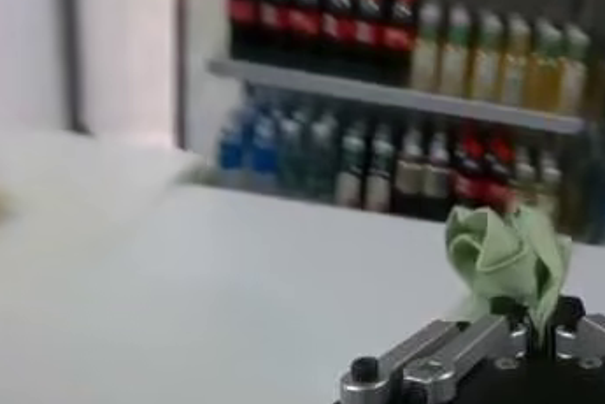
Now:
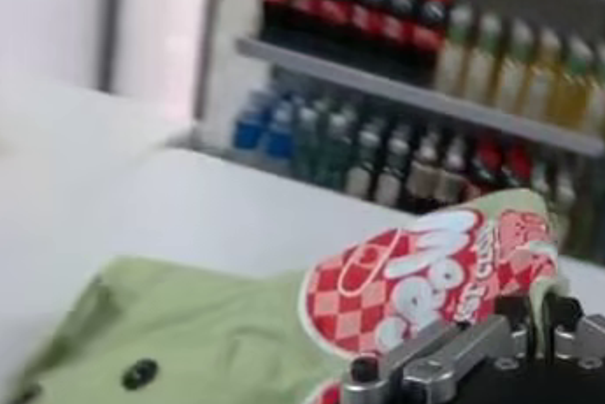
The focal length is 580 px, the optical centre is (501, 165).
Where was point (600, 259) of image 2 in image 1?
[589, 232]
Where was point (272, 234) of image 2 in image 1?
[295, 258]
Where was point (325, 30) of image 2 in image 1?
[297, 42]
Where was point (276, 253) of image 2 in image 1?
[302, 276]
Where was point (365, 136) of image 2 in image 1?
[349, 141]
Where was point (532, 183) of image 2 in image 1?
[516, 167]
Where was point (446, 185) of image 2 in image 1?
[434, 179]
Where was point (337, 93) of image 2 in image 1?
[315, 102]
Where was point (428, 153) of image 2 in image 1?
[413, 151]
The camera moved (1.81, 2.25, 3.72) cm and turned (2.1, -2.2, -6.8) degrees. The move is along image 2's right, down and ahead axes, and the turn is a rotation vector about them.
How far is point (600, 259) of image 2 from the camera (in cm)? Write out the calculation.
Same point in image 1: (589, 232)
Lens distortion: small
Without the rotation = (589, 232) rotated by (-2.1, 2.2, 6.8) degrees = (602, 266)
Disparity in y = 266 - 259 = 7 px, too small to triangulate
Depth by eye ≈ 141.8 cm
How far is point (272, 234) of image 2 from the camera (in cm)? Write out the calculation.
Same point in image 1: (295, 258)
Lens distortion: small
Without the rotation = (295, 258) rotated by (-2.1, 2.2, 6.8) degrees = (308, 255)
Disparity in x = 308 - 272 = 36 px
Pixels from centre = 308 - 501 = -193 px
Depth = (focal length * move right - pixels from centre * move ahead) / disparity = (580 * 1.81 - (-193) * 3.72) / 36 = (1049.8 - (-717.96)) / 36 = 1767.76 / 36 = 49.1 cm
